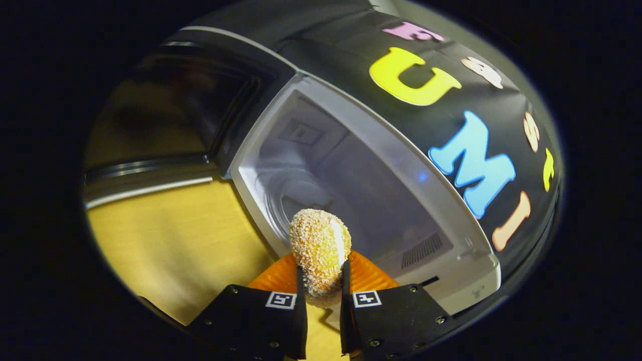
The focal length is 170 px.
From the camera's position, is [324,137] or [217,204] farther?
[324,137]

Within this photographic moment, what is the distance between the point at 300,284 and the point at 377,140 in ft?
0.446

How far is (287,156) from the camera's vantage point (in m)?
0.329

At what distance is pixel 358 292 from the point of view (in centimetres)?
6.6

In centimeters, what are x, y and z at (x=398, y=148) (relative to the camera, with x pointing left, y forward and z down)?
(-6.3, 11.8, -3.3)

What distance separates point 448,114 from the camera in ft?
1.181

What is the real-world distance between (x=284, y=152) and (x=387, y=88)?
45.2 cm

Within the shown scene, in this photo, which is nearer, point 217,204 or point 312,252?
point 312,252

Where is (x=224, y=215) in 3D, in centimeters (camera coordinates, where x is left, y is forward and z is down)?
(14.6, 20.3, 5.3)

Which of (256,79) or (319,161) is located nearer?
(256,79)

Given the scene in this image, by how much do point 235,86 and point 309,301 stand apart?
0.829ft

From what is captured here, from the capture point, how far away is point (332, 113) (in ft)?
0.477

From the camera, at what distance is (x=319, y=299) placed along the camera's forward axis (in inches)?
3.48

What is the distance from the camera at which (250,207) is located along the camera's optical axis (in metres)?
0.224

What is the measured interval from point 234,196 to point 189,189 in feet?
0.267

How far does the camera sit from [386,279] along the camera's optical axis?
8.0cm

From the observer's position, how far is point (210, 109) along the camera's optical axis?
13.7cm

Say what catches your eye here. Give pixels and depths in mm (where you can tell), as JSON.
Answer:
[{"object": "food", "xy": [320, 253], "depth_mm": 105}, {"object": "round turntable", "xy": [291, 200], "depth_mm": 267}, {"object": "microwave oven", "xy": [361, 180]}, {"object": "vent grille", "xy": [421, 249]}, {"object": "wooden counter", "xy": [175, 235]}]
